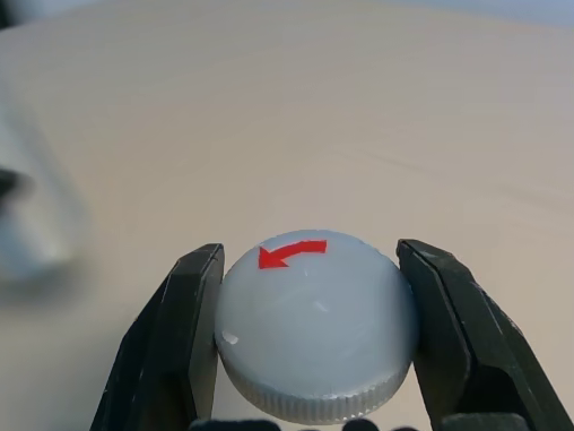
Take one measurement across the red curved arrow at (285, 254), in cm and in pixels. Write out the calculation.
Physical size ~ 1.8 cm
Endpoints: (258, 259), (326, 248)
Size in the image = sqrt((326 - 258)**2 + (259 - 248)**2) = 69 px
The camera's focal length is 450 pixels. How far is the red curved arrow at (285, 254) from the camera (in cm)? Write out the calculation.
Depth = focal length * physical size / size in the image = 450 * 1.8 / 69 = 11.7 cm
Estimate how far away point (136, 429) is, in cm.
6.8
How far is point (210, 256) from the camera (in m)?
0.11
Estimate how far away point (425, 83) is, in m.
0.61
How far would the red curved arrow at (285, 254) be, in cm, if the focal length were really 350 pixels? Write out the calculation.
Depth = focal length * physical size / size in the image = 350 * 1.8 / 69 = 9.1 cm
